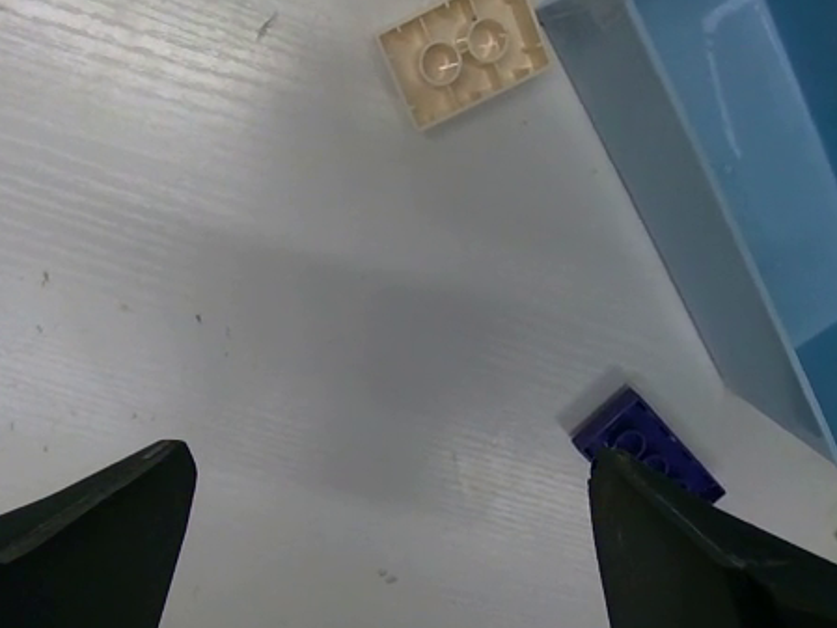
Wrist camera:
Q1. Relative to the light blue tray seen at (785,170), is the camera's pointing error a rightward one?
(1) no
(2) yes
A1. 1

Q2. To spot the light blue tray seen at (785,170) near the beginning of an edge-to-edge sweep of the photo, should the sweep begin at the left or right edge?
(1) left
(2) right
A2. 2

